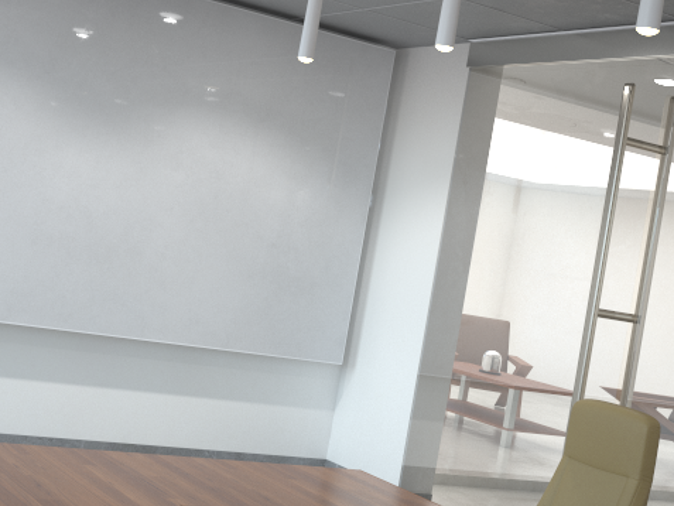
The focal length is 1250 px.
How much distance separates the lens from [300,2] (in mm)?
8712

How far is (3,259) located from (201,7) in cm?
227

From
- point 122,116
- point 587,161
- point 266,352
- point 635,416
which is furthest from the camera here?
point 266,352

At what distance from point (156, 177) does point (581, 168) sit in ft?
9.52

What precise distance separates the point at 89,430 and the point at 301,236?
2.11 metres

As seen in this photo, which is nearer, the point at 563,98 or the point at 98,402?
the point at 563,98

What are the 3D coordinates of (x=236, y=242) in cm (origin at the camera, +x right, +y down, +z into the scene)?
(-74, -8, 914)

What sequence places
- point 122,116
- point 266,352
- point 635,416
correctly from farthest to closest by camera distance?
point 266,352 → point 122,116 → point 635,416

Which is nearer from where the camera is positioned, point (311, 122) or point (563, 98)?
point (563, 98)

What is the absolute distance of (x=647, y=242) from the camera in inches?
295

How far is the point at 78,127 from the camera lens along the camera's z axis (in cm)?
840

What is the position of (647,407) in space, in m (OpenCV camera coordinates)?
(1.76, 0.88, 7.32)

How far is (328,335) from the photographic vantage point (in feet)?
31.6

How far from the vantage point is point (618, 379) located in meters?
7.53

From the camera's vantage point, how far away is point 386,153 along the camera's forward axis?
990 cm

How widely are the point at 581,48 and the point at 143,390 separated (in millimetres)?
3884

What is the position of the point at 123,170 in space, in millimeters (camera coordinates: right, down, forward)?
(-1483, -574, 8612)

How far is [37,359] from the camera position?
8.62 m

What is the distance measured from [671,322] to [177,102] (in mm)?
3679

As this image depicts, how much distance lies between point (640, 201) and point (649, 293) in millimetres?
560

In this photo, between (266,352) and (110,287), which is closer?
(110,287)

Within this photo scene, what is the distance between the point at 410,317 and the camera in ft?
30.6

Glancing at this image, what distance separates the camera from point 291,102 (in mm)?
9286
